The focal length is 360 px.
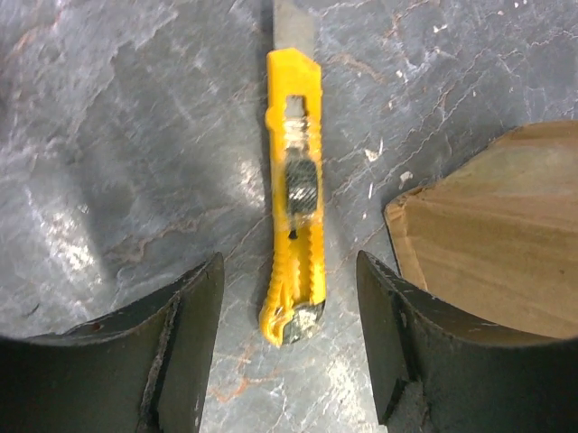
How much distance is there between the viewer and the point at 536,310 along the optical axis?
0.412ft

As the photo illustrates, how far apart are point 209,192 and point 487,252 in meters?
0.112

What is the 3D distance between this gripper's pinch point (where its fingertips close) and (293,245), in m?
0.011

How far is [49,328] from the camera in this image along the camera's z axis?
132 millimetres

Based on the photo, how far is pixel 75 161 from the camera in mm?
125

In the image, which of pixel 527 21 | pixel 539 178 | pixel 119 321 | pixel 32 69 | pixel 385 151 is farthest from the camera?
pixel 527 21

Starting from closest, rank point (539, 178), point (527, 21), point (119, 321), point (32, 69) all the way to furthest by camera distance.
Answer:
point (119, 321), point (32, 69), point (539, 178), point (527, 21)

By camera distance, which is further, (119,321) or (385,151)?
(385,151)

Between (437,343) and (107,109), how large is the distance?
5.04 inches

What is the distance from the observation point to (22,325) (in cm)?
12.8

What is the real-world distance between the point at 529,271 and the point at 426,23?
0.418 feet

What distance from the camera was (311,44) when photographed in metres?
0.144

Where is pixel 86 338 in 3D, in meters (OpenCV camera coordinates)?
(-0.039, 0.022, 0.065)

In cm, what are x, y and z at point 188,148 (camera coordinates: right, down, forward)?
(-4.2, -2.7, 14.0)

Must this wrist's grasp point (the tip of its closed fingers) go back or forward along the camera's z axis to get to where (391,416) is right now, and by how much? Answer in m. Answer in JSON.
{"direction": "back", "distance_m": 0.052}

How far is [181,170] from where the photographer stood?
0.460ft

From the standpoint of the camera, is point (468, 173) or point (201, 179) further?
point (468, 173)

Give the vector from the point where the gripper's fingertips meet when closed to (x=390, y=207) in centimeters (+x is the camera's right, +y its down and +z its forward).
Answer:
(5.0, -2.5, 2.7)

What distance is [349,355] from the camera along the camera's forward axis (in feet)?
0.636

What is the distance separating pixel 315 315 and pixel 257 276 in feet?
0.109

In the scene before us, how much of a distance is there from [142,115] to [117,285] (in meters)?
0.067

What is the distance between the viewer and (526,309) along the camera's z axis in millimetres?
130

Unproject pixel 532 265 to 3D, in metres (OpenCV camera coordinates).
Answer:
(0.081, 0.016, 0.119)

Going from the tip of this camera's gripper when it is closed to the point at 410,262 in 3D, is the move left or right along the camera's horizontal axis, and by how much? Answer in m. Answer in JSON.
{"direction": "right", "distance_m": 0.061}

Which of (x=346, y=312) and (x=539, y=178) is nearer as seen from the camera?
(x=539, y=178)

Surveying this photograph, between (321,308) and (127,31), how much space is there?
5.43 inches

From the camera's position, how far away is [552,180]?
0.142m
